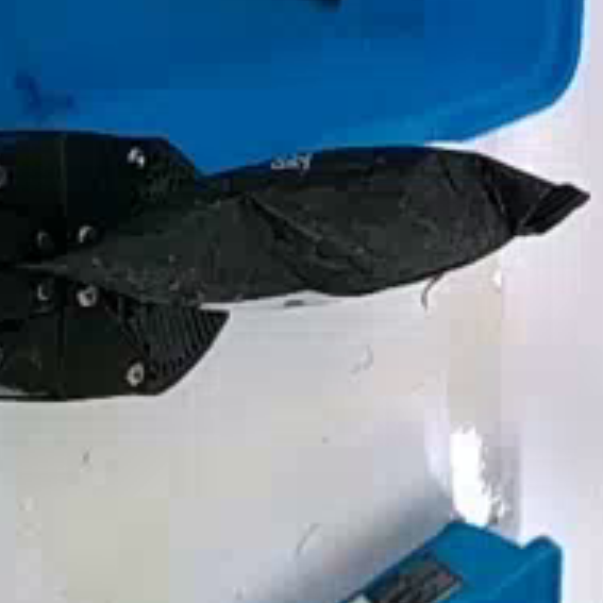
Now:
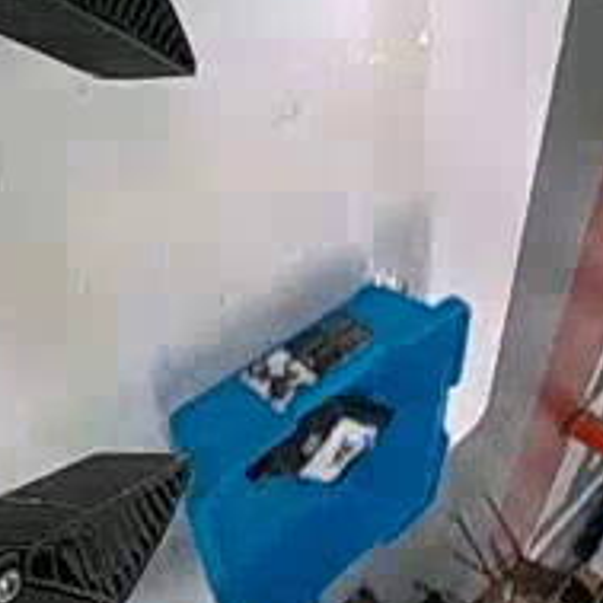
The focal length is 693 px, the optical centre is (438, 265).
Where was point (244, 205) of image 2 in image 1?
[321, 452]
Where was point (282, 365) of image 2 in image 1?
out of view
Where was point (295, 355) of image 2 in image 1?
out of view
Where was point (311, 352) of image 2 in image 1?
[391, 601]
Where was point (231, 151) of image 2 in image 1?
[307, 402]
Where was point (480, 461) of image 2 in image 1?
out of view
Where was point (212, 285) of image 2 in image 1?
[289, 532]
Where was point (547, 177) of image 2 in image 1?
out of view
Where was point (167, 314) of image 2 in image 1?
[243, 564]
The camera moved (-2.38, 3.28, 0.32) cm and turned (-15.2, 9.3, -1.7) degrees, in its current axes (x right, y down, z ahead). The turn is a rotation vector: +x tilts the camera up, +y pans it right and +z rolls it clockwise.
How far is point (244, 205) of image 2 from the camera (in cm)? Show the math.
Match in image 1: (321, 452)
Lens distortion: small
Corrected for the turn = (321, 452) rotated by (15.2, -9.3, 1.7) degrees = (204, 262)
Disparity in y = 262 - 205 = 57 px
Pixels from centre = 262 - 265 = -3 px
Depth = (focal length * move down - pixels from centre * move ahead) / disparity = (693 * 3.28 - (-3) * 0.32) / 57 = (2273.04 - (-0.96)) / 57 = 2274 / 57 = 39.9 cm
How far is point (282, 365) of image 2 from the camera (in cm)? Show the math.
Match in image 1: out of view, so can't triangulate
Estimated depth: about 46.6 cm
